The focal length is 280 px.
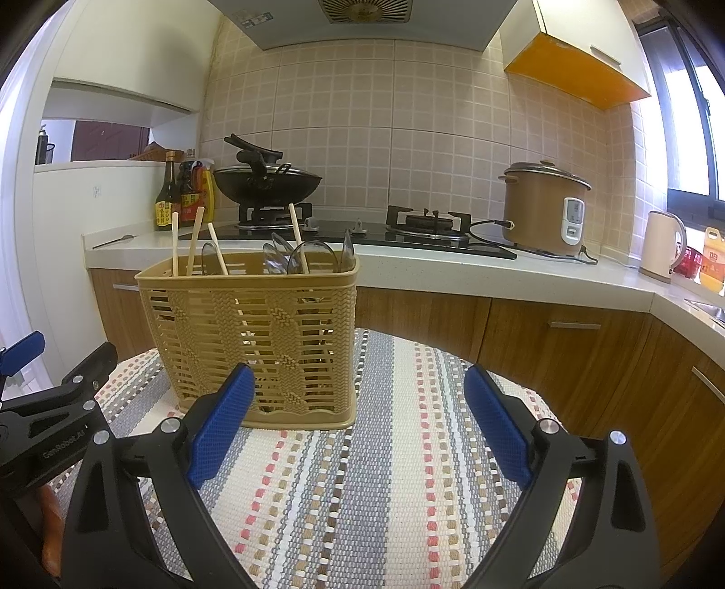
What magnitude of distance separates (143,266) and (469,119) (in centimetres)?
110.1

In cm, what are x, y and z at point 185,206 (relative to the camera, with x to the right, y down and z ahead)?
(-61.8, -31.0, 80.6)

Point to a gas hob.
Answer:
[342, 231]

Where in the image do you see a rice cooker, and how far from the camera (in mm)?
(543, 209), 592 mm

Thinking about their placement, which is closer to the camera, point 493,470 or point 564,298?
point 493,470

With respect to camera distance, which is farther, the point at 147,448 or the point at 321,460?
the point at 321,460

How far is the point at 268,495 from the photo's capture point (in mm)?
160

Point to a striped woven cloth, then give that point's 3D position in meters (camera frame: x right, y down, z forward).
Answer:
[389, 476], at (0.022, 0.142, 0.184)

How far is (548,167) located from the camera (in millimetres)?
548

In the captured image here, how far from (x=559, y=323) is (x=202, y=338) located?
0.547m

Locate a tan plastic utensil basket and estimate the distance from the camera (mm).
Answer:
(253,335), 193 mm

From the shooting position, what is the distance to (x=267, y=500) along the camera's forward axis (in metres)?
0.155

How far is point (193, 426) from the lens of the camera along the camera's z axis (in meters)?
0.066

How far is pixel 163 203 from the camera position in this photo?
2.348ft

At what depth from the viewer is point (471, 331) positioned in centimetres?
45.7

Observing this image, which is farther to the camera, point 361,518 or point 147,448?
point 361,518

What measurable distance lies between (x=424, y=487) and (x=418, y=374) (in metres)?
0.151

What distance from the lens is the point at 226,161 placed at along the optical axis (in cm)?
95.0

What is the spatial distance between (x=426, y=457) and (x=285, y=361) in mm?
141

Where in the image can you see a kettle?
(661,247)

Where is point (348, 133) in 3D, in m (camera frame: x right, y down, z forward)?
(-0.046, -0.578, 0.886)

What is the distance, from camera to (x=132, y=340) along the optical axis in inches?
22.22
